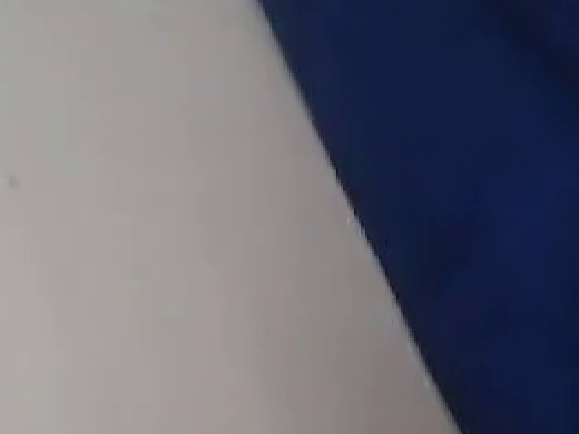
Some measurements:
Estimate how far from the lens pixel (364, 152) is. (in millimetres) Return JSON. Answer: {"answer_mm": 367}
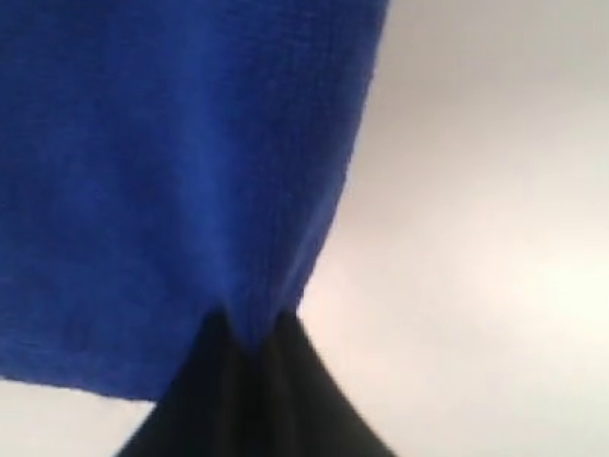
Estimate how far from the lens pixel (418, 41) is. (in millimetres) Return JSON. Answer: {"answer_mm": 139}
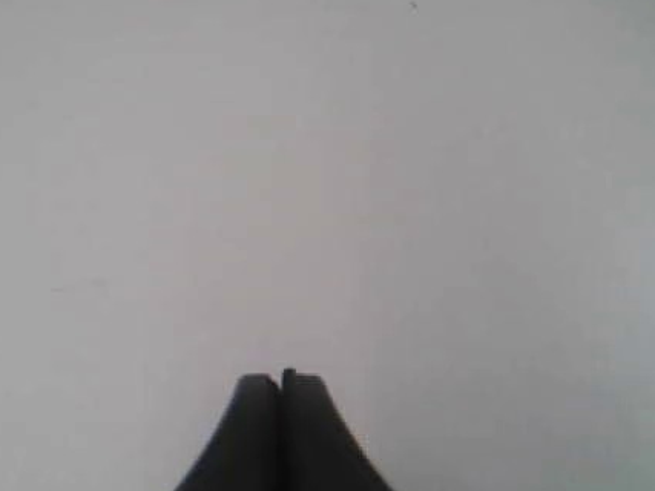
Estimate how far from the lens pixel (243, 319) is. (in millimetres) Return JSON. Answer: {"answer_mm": 263}
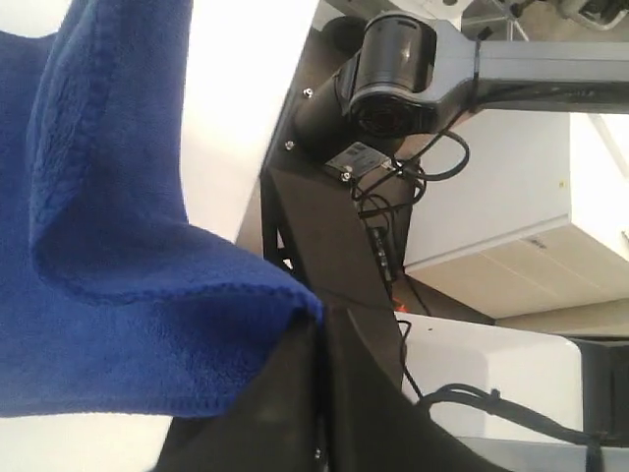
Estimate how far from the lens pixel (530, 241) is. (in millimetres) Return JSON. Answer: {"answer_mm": 1316}
